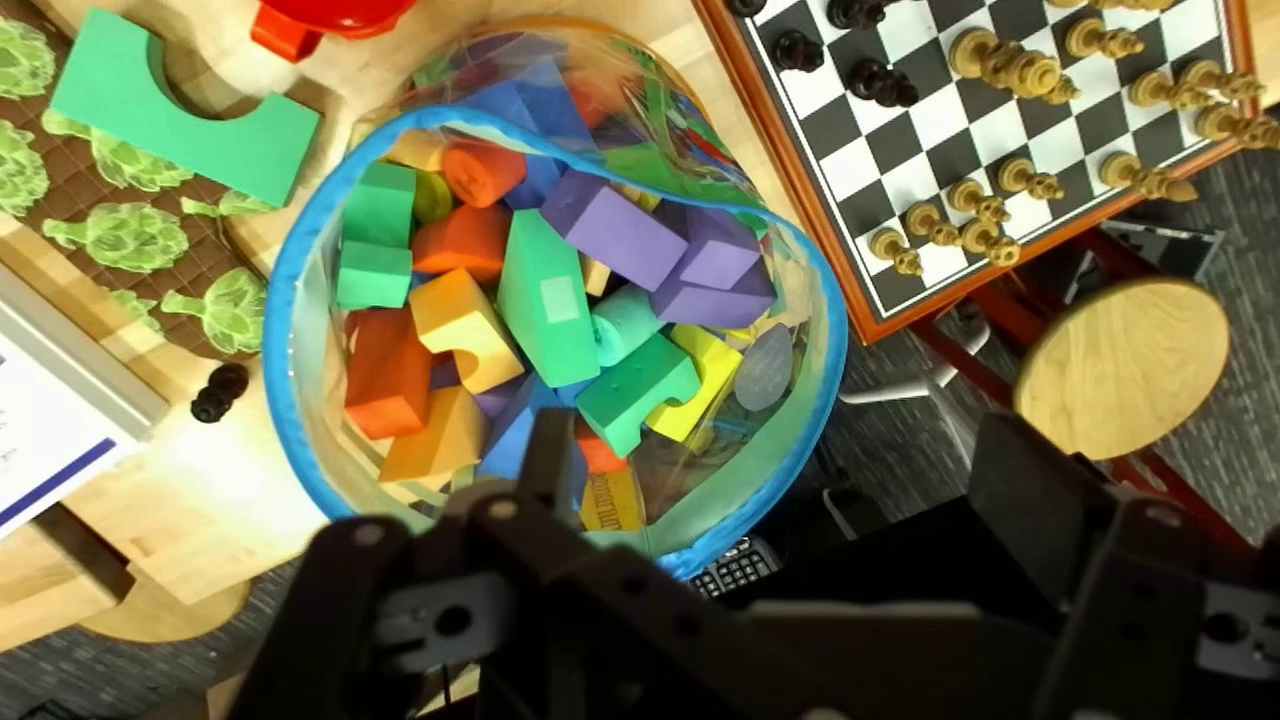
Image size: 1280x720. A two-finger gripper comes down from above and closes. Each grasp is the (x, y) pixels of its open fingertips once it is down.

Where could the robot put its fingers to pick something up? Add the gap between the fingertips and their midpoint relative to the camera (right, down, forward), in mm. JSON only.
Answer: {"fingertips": [[969, 263], [1004, 218]], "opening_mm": 44, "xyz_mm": [287, -99, 610]}

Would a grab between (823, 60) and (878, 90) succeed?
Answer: No

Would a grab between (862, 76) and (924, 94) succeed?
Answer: Yes

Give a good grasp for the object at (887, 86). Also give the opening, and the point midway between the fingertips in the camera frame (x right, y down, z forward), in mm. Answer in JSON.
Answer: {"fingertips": [[857, 80], [928, 96]], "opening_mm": 55, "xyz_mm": [178, -192, 517]}

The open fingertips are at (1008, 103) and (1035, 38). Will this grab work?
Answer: Yes

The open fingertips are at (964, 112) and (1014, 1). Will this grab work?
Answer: No

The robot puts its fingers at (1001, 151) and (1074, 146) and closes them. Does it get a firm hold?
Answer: No

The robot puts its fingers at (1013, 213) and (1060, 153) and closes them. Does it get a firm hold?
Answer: Yes

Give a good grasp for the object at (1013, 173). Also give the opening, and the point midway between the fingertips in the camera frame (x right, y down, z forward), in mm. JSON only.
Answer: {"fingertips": [[1008, 217], [1064, 147]], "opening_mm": 64, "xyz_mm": [313, -140, 581]}

